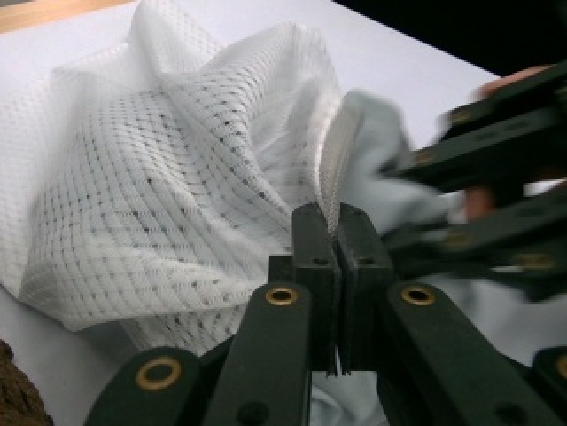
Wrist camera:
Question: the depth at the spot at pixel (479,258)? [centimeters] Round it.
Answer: Somewhere near 12 cm.

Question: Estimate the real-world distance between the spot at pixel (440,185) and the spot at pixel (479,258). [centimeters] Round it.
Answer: roughly 3 cm

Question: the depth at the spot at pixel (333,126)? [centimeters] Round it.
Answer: It's about 12 cm away.

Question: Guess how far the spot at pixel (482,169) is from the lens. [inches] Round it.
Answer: 5 in, roughly.

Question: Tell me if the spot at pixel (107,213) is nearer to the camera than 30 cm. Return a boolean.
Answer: true

